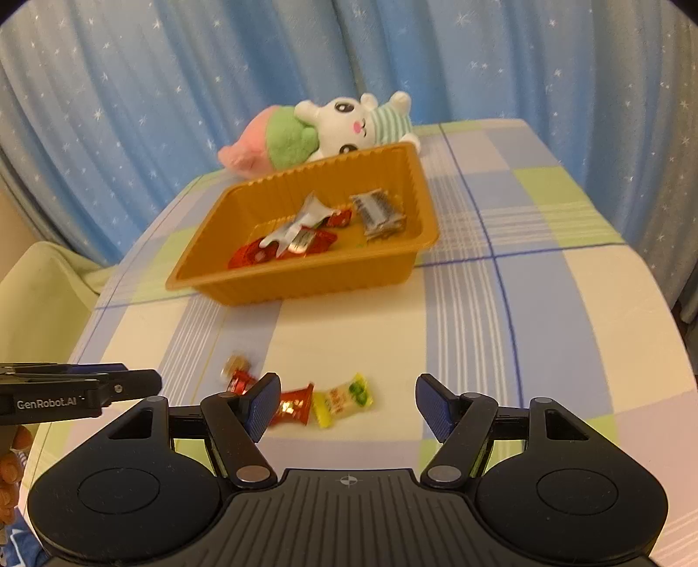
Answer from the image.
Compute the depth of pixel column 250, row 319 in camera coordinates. Around 0.341 m.
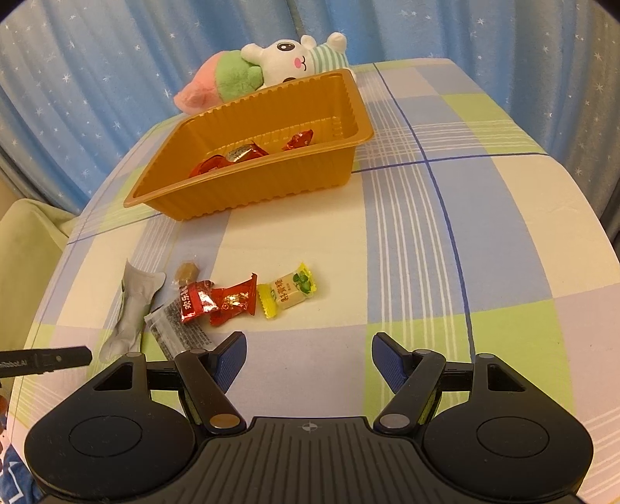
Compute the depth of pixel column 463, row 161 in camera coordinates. Around 0.265 m.
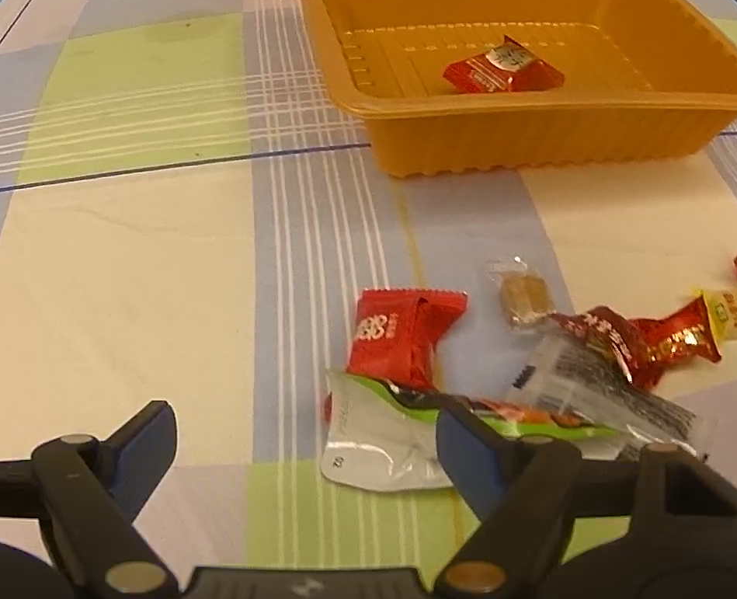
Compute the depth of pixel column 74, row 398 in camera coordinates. Around 0.228 m.
